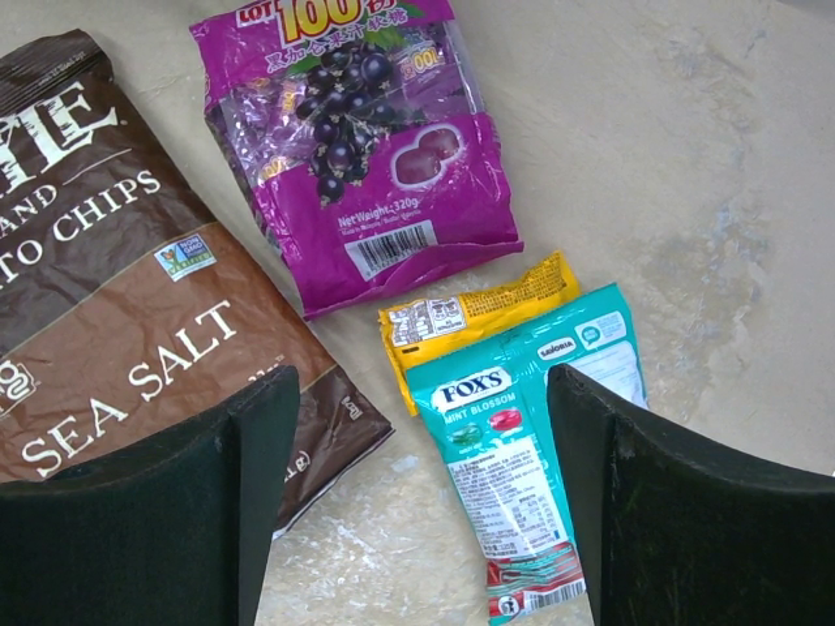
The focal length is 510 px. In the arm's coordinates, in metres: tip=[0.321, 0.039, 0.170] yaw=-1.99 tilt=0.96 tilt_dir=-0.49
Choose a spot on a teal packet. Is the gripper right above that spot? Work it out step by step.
Teal packet: at (479, 397)
Going straight down, the gripper lands at: (400, 365)
Error right in the picture: about 0.043 m
Error up in the picture: about -0.018 m
Picture right, in the arm's axes = (cos(yaw), sin(yaw)) = (cos(-1.99), sin(-1.99)) = (-0.407, -0.913)
Picture up, in the arm's axes = (-sin(yaw), cos(yaw)) = (0.913, -0.407)
Move = error right * picture right + error up * picture up = 0.043 * (-0.407, -0.913) + (-0.018) * (0.913, -0.407) = (-0.034, -0.032) m
Target = tip + move = (0.321, 0.039) + (-0.034, -0.032) = (0.287, 0.007) m
Length of the move = sqrt((-0.034)^2 + (-0.032)^2) = 0.047 m
Lined up (within 0.02 m)? 0.047 >= 0.02, so no
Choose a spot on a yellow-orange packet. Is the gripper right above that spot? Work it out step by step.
Yellow-orange packet: at (422, 331)
Going straight down, the gripper lands at: (400, 365)
Error right in the picture: about 0.012 m
Error up in the picture: about 0.018 m
Picture right, in the arm's axes = (cos(yaw), sin(yaw)) = (cos(-1.99), sin(-1.99)) = (-0.407, -0.913)
Picture up, in the arm's axes = (-sin(yaw), cos(yaw)) = (0.913, -0.407)
Move = error right * picture right + error up * picture up = 0.012 * (-0.407, -0.913) + 0.018 * (0.913, -0.407) = (0.012, -0.018) m
Target = tip + move = (0.321, 0.039) + (0.012, -0.018) = (0.333, 0.021) m
Length of the move = sqrt(0.012^2 + (-0.018)^2) = 0.022 m
Lined up (within 0.02 m)? 0.022 >= 0.02, so no
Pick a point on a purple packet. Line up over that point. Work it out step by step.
Purple packet: at (349, 120)
Going straight down, the gripper lands at: (400, 365)
Error right in the picture: about -0.027 m
Error up in the picture: about 0.120 m
Picture right, in the arm's axes = (cos(yaw), sin(yaw)) = (cos(-1.99), sin(-1.99)) = (-0.407, -0.913)
Picture up, in the arm's axes = (-sin(yaw), cos(yaw)) = (0.913, -0.407)
Move = error right * picture right + error up * picture up = -0.027 * (-0.407, -0.913) + 0.120 * (0.913, -0.407) = (0.121, -0.024) m
Target = tip + move = (0.321, 0.039) + (0.121, -0.024) = (0.442, 0.015) m
Length of the move = sqrt(0.121^2 + (-0.024)^2) = 0.123 m
Already lined up (within 0.02 m)? 0.123 >= 0.02, so no
